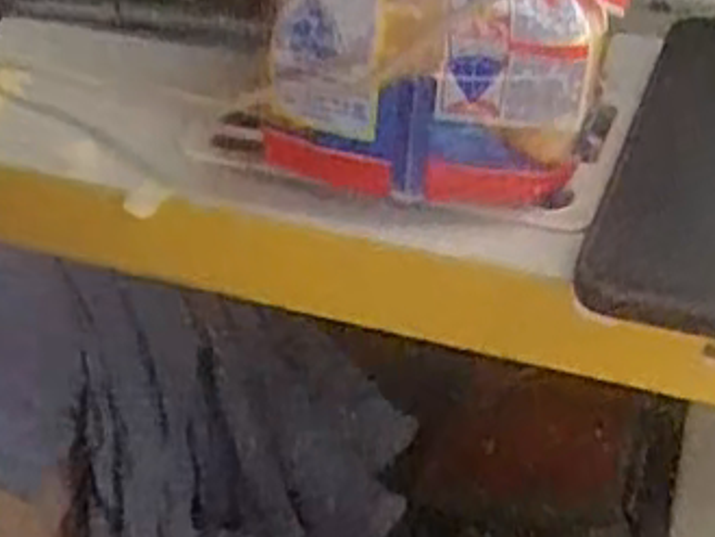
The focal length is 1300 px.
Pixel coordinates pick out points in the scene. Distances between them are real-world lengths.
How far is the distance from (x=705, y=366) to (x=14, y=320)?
0.447m

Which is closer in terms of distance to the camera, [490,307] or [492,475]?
[490,307]

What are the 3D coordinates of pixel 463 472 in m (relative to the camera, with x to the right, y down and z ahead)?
(0.084, 0.159, 1.024)

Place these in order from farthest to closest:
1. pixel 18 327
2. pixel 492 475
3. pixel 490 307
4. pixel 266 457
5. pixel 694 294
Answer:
pixel 492 475 → pixel 266 457 → pixel 18 327 → pixel 490 307 → pixel 694 294

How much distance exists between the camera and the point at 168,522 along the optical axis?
3.088 feet

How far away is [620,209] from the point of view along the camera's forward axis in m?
0.400

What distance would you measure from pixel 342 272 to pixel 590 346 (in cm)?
8.2

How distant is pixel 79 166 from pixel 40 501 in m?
0.450

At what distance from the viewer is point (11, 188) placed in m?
0.443

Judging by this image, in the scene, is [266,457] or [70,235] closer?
[70,235]

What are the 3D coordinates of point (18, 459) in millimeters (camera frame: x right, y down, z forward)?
(-197, 111, 782)

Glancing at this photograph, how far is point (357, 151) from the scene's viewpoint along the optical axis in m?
0.409

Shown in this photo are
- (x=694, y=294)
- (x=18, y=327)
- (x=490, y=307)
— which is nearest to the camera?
(x=694, y=294)

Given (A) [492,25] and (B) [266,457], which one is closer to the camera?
(A) [492,25]

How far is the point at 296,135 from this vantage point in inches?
16.32

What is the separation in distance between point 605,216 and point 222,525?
0.606 metres

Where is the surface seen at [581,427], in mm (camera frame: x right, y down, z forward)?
(172, 122, 1000)

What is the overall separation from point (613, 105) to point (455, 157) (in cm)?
8.0

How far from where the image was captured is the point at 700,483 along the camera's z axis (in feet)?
1.799

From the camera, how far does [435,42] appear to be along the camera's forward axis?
38.2 centimetres

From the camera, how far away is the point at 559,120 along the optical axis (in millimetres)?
393

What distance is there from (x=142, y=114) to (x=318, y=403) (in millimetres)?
459

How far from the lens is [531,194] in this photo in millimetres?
411
